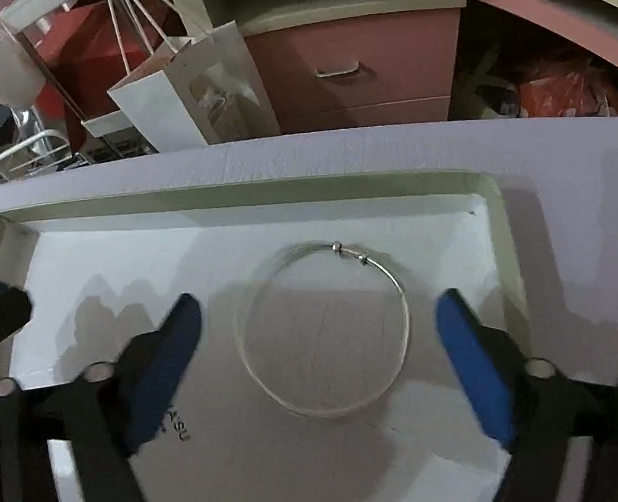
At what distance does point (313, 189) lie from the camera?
15.3 centimetres

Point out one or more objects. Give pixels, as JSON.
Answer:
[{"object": "thin silver bangle", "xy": [323, 331]}]

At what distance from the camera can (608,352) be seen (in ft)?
0.383

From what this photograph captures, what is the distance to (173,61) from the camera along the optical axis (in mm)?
375

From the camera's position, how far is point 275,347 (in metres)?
0.148

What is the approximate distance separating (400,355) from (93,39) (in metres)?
0.599

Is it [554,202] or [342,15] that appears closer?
[554,202]

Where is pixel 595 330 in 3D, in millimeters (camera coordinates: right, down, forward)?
(124, 40, 122)

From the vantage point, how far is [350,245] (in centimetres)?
15.7

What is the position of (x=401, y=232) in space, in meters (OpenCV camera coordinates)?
(0.040, -0.008, 0.154)

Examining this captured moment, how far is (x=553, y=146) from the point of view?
15.8 cm

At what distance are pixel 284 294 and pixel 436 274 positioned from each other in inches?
2.55

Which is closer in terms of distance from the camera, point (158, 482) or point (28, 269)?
point (158, 482)

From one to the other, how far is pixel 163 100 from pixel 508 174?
1.330 feet

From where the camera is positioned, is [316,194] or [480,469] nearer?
[480,469]

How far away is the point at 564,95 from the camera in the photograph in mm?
558

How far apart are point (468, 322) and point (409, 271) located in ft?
0.183

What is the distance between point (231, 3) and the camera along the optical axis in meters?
0.411
